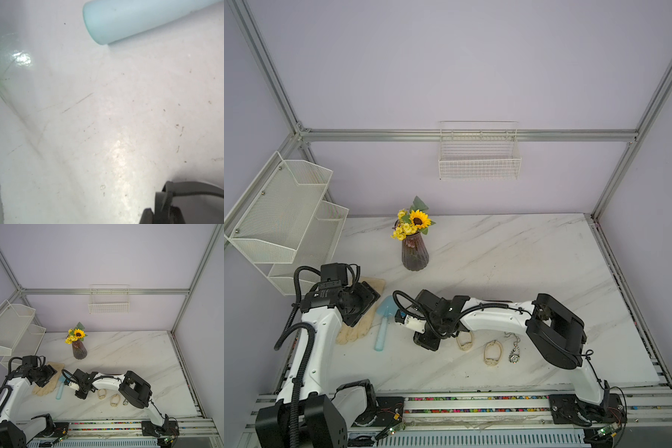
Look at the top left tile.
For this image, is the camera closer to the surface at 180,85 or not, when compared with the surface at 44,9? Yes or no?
Yes

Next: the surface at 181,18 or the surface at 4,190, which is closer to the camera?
surface at 181,18

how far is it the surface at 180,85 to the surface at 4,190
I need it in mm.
158

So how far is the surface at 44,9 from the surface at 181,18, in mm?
116

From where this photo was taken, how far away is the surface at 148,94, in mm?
119

